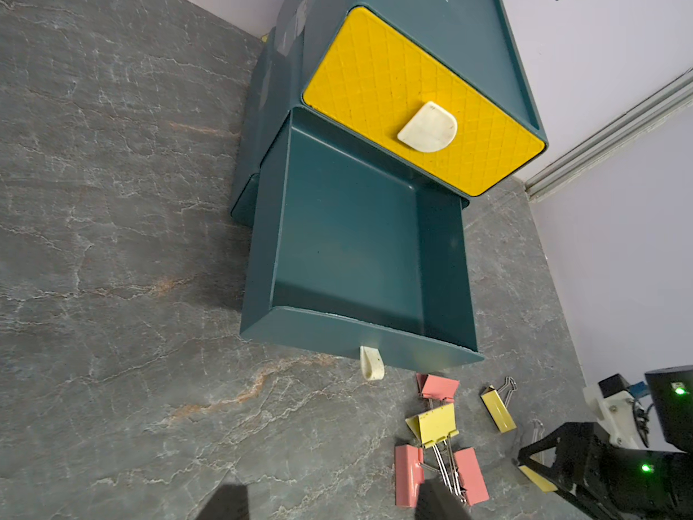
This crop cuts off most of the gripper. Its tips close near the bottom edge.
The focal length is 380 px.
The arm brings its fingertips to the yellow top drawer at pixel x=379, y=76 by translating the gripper 1.4 inches right, 3.6 inches up and 8.6 inches forward.
